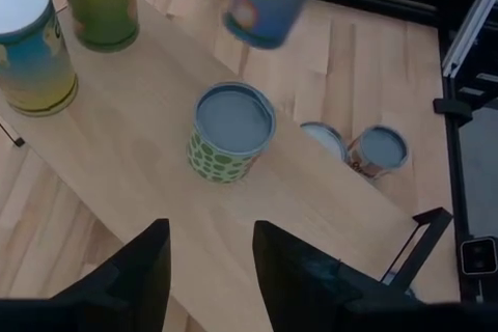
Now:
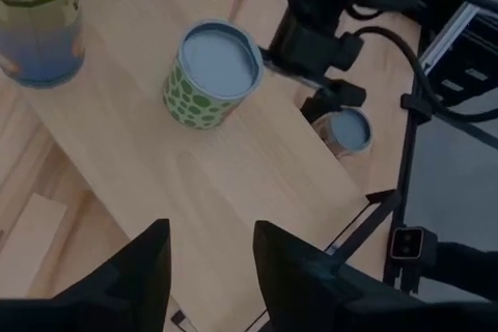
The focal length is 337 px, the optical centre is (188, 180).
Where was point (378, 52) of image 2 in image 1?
[396, 65]
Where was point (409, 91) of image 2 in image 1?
[440, 95]
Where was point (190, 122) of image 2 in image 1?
[217, 178]
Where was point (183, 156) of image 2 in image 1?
[216, 210]
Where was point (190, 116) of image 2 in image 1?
[216, 173]
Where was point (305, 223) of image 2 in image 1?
[352, 257]
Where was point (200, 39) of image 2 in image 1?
[213, 103]
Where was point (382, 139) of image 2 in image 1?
[421, 151]
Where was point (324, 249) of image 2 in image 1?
[378, 281]
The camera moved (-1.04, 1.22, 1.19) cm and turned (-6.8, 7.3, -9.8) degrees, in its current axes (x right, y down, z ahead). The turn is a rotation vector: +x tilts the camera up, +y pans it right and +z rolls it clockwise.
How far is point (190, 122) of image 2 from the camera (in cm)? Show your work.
In image 1: (217, 178)
Lens distortion: small
Without the rotation = (217, 178) rotated by (6.8, -7.3, 9.8) degrees = (178, 139)
Disparity in y = 139 − 122 = 17 px
Pixels from centre = 139 − 180 = -41 px
Depth = (focal length × move down − pixels from centre × move ahead) ÷ disparity = (337 × 1.22 − (-41) × 1.19) ÷ 17 = (411.14 − (-48.79)) ÷ 17 = 459.93 ÷ 17 = 27.1 cm
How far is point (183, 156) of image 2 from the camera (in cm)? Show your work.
In image 1: (216, 210)
Lens distortion: small
Without the rotation = (216, 210) rotated by (6.8, -7.3, 9.8) degrees = (171, 171)
Disparity in y = 171 − 156 = 15 px
Pixels from centre = 171 − 180 = -9 px
Depth = (focal length × move down − pixels from centre × move ahead) ÷ disparity = (337 × 1.22 − (-9) × 1.19) ÷ 15 = (411.14 − (-10.71)) ÷ 15 = 421.85 ÷ 15 = 28.1 cm
